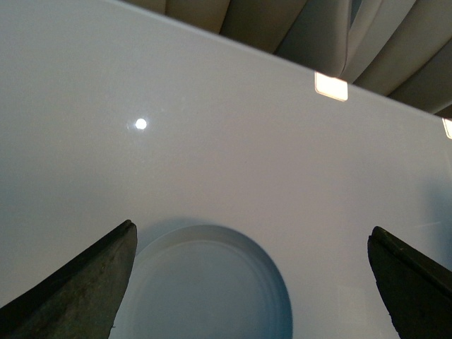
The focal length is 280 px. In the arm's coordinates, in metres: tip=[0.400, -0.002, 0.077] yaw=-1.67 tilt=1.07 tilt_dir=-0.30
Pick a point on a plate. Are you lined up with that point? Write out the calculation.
Plate: at (203, 282)
Going straight down, the gripper lands at: (154, 295)
Offset right in the image ≈ 0.052 m
Offset up in the image ≈ 0.016 m
Image right, in the arm's axes = (cos(yaw), sin(yaw)) = (cos(-1.67), sin(-1.67)) = (-0.099, -0.995)
Image up, in the arm's axes = (-sin(yaw), cos(yaw)) = (0.995, -0.099)
Move = offset right × image right + offset up × image up = 0.052 × (-0.099, -0.995) + 0.016 × (0.995, -0.099) = (0.011, -0.053) m
Goal = tip + move = (0.400, -0.002) + (0.011, -0.053) = (0.411, -0.055) m
Distance to move = √(0.011² + (-0.053)²) = 0.054 m
Lined up (within 0.02 m)? 0.054 ≥ 0.02, so no
